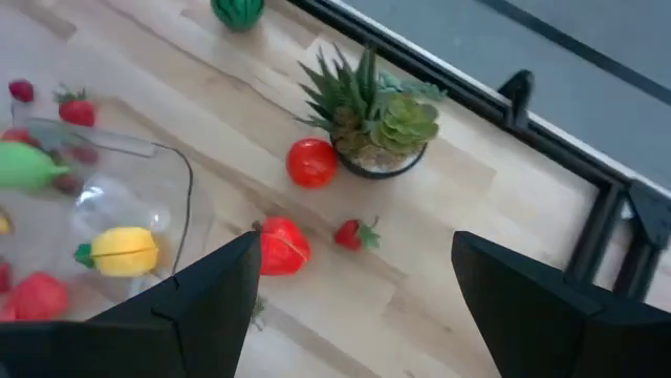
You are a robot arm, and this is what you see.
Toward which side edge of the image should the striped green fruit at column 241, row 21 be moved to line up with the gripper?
right

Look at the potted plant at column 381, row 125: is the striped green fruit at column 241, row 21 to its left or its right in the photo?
left

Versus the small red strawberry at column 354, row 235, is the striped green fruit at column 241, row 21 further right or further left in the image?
left

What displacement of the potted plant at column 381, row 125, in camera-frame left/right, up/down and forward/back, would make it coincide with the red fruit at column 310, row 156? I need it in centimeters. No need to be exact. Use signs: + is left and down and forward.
7, 3, 2

